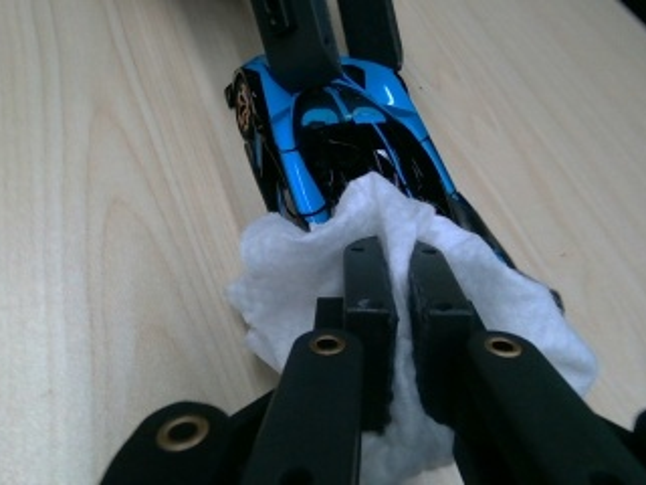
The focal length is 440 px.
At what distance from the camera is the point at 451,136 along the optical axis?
21.6cm

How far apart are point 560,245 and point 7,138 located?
21.7cm

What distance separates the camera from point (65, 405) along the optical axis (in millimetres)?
106

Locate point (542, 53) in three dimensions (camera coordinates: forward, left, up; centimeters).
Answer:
(31.2, -16.1, 13.8)

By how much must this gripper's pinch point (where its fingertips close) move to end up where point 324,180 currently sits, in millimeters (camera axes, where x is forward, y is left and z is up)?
(39, 14, 28)

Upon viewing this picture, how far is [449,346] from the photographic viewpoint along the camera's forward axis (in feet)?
0.234

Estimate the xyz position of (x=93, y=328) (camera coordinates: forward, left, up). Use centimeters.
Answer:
(11.7, 5.9, -2.2)

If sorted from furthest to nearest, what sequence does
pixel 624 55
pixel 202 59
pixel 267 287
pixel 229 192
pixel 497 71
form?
pixel 624 55 → pixel 497 71 → pixel 202 59 → pixel 229 192 → pixel 267 287

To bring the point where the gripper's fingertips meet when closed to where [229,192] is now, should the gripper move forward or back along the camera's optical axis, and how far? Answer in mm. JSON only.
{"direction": "forward", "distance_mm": 42}

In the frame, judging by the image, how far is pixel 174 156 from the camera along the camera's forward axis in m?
0.155

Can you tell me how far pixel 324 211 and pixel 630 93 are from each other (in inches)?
12.58

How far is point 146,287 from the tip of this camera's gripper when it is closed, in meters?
0.066

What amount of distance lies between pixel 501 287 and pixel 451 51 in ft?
0.715

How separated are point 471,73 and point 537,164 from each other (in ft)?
0.236

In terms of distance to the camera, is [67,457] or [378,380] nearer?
[378,380]

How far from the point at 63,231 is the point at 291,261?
0.075m

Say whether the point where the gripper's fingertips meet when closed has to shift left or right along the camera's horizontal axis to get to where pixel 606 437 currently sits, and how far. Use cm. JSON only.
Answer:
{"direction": "right", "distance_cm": 1.8}

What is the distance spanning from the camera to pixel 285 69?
0.492 feet

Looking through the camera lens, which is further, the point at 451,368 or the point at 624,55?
the point at 624,55

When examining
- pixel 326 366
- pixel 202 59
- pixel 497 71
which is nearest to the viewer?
pixel 326 366

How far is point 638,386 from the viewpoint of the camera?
0.546 feet

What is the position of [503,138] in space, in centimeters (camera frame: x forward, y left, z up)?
(23.1, -9.7, 5.6)

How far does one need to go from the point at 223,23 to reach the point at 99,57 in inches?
2.42

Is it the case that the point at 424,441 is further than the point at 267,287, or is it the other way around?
the point at 267,287

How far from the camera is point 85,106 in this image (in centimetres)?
15.4

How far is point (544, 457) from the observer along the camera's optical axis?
4.6 cm

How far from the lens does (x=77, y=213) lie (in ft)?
0.434
